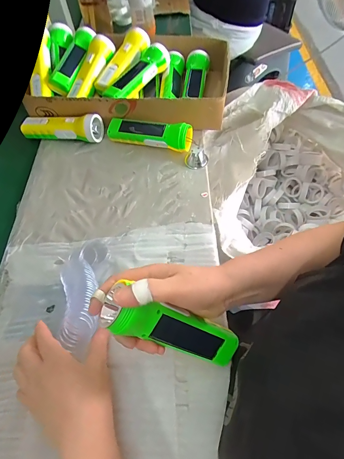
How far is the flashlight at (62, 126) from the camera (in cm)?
55.1
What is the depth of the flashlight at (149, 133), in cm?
55.1
